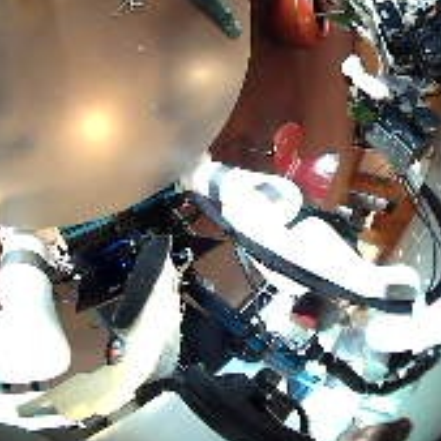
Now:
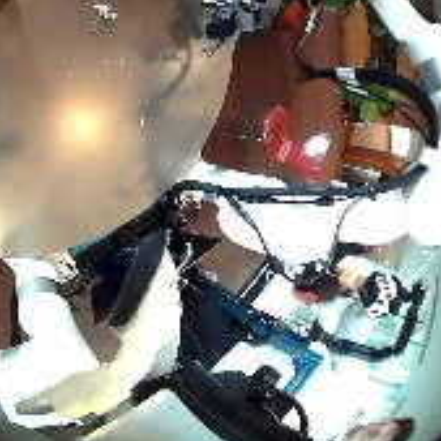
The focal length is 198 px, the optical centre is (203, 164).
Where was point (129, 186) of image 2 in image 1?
[133, 174]
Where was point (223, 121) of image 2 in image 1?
[233, 129]
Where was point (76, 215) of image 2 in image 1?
[77, 196]
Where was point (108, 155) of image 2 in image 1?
[117, 139]
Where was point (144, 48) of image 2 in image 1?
[164, 39]
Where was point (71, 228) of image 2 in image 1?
[70, 207]
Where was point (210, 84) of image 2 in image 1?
[223, 83]
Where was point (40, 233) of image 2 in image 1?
[40, 209]
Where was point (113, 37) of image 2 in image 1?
[136, 24]
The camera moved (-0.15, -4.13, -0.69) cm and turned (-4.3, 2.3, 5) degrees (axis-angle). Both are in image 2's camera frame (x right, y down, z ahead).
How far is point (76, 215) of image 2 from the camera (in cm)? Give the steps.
In image 1: (77, 196)
Lens distortion: too large to triangulate
Depth by eye ≈ 32.9 cm
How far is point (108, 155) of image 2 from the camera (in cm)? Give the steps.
In image 1: (117, 139)
Lens distortion: too large to triangulate
Depth by eye ≈ 35.1 cm
